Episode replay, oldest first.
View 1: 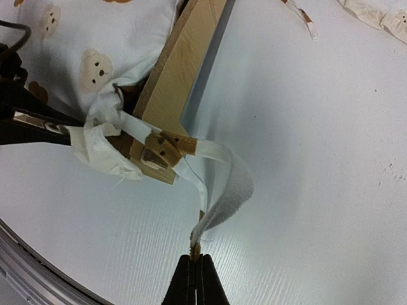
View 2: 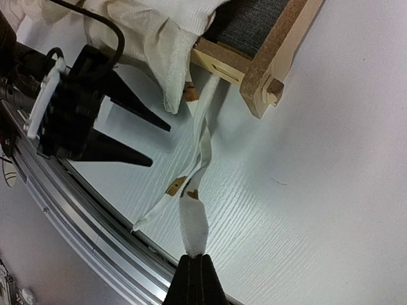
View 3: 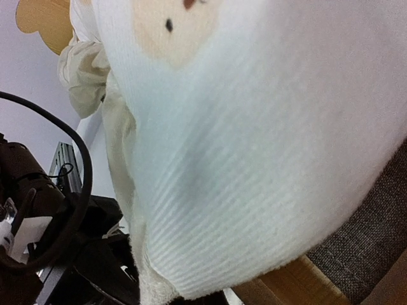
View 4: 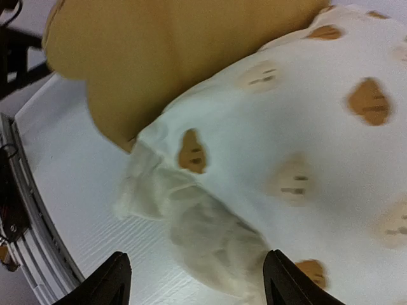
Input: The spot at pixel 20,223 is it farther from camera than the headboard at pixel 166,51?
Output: yes
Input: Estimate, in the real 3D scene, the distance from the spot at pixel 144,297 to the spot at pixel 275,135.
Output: approx. 28.0 centimetres
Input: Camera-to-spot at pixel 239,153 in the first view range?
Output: approx. 26.3 centimetres
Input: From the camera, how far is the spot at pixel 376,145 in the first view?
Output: approx. 22.9 centimetres
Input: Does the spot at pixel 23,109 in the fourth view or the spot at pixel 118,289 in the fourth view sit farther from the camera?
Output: the spot at pixel 23,109 in the fourth view
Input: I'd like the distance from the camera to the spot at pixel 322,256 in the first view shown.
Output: approx. 21.9 centimetres
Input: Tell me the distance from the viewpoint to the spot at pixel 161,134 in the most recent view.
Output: approx. 19.3 centimetres
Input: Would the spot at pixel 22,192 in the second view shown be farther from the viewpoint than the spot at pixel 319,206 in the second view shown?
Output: yes
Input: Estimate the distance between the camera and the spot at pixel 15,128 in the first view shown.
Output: approx. 12.6 centimetres
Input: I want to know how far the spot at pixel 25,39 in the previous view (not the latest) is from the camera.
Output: approx. 36.3 centimetres
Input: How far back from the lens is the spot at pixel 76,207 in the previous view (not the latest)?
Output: approx. 11.1 centimetres
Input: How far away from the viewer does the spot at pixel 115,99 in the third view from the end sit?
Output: approx. 16.7 centimetres
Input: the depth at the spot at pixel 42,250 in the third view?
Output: approx. 9.7 centimetres
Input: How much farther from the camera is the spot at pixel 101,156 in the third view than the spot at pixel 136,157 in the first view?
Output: 21.6 centimetres
